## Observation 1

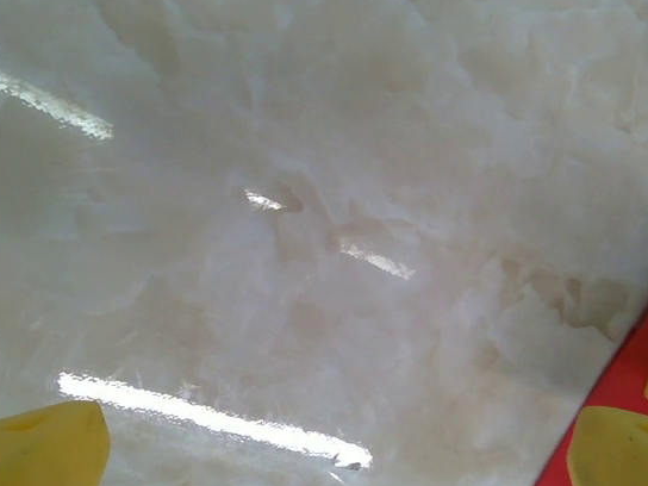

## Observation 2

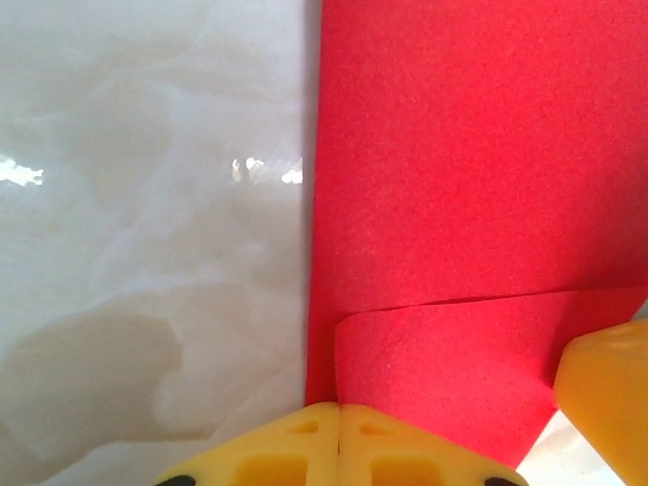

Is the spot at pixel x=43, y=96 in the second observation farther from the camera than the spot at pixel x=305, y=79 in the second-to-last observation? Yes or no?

no

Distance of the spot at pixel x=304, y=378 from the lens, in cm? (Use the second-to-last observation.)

17.1 cm

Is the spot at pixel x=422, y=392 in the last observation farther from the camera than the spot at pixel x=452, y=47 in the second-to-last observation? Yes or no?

no

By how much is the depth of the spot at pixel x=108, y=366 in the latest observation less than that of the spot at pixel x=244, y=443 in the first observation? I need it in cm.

9.2 cm

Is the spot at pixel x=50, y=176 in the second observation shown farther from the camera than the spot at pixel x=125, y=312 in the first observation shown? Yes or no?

no

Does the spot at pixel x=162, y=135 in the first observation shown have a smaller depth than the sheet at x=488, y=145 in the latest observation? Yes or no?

no

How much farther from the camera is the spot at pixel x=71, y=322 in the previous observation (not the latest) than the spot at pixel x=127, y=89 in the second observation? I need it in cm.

7.5 cm

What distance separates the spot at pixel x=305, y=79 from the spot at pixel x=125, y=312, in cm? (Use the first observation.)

9.3 cm

